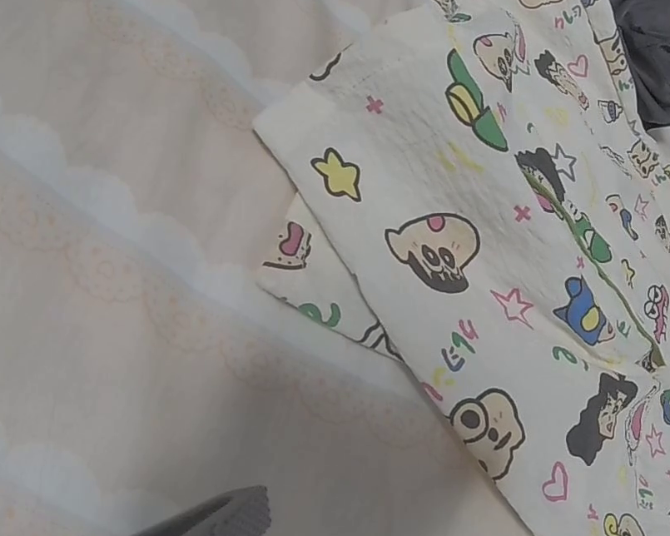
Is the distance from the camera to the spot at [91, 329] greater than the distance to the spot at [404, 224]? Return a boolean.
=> False
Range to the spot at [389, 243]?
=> ~0.168 metres.
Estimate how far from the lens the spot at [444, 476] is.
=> ~0.162 metres.
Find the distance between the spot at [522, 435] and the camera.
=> ~0.164 metres.
